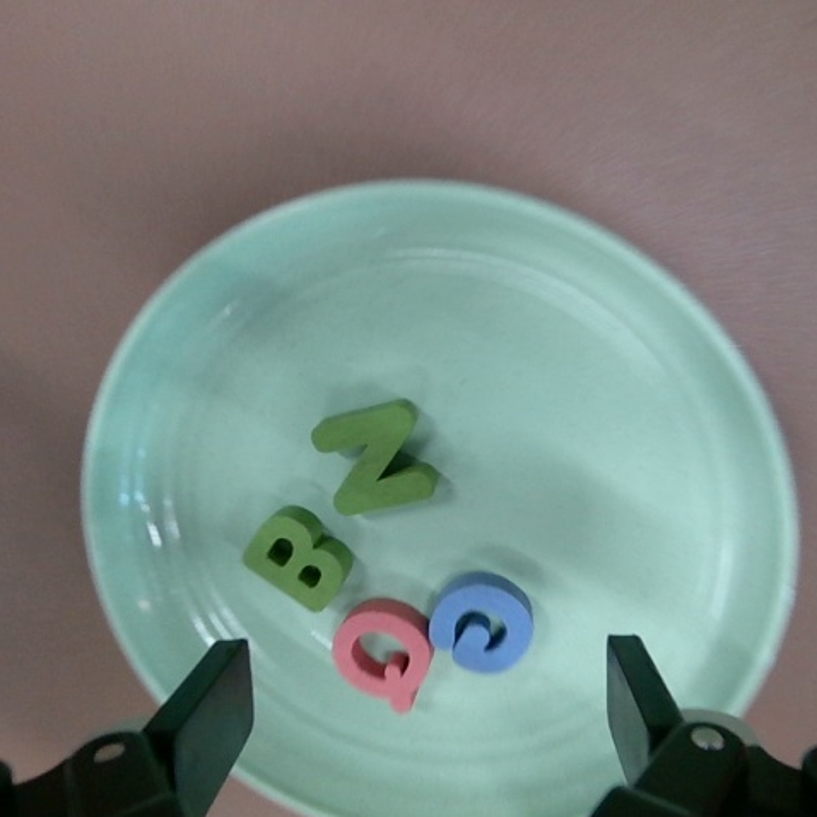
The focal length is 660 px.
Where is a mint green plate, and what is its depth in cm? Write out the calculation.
Location: (434, 342)
Opposite edges: (82, 501), (795, 501)
Apparent size = 795 - 82 = 713 px
Real size ~ 19.4 cm
Depth = focal length * real size / apparent size = 660 * 19.4 / 713 = 18.0 cm
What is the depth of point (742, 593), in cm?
18.2
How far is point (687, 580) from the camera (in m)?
0.192
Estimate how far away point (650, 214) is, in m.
0.176
